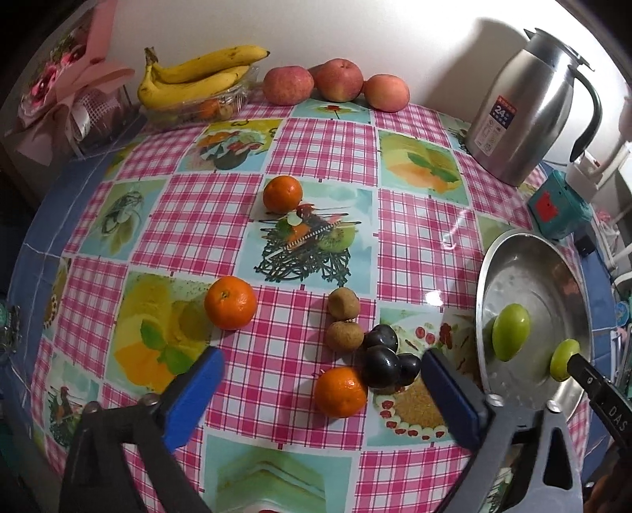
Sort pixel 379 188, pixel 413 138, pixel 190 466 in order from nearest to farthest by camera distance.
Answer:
pixel 190 466, pixel 379 188, pixel 413 138

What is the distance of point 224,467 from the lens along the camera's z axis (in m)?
0.137

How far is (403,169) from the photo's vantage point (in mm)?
257

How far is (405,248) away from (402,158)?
13.2 centimetres

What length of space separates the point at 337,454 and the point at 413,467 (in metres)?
0.068

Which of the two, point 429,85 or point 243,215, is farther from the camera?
point 429,85

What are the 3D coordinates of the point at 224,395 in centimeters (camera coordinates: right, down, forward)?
(-7.4, 9.1, 16.3)

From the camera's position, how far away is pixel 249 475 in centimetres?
13.6

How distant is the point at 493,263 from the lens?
194mm

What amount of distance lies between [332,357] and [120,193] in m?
0.341

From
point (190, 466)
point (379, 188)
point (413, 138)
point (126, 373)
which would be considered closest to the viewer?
point (190, 466)

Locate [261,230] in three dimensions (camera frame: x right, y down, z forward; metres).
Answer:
(-0.055, -0.044, 0.219)

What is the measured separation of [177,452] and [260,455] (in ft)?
0.239

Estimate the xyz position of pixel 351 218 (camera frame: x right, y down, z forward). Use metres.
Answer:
(0.030, -0.058, 0.227)

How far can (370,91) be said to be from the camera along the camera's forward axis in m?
0.288

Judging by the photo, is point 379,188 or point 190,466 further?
point 379,188

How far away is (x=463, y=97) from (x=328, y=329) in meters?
0.471

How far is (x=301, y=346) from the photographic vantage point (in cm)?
18.2

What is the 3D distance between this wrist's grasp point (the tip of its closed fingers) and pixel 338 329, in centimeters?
3.8

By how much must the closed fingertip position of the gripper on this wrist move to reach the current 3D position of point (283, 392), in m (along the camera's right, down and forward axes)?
(-0.028, 0.051, 0.037)

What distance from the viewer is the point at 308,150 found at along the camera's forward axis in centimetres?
26.0

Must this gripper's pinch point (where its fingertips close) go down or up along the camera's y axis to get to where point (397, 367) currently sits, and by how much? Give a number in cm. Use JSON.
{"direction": "down", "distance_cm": 2.3}

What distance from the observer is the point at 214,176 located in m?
0.243

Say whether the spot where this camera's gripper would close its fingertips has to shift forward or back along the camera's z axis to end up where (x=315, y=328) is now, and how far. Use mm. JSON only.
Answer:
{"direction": "forward", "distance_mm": 57}

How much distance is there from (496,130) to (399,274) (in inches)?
10.68

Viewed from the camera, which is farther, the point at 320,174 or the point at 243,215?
the point at 320,174

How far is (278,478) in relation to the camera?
13.7 cm
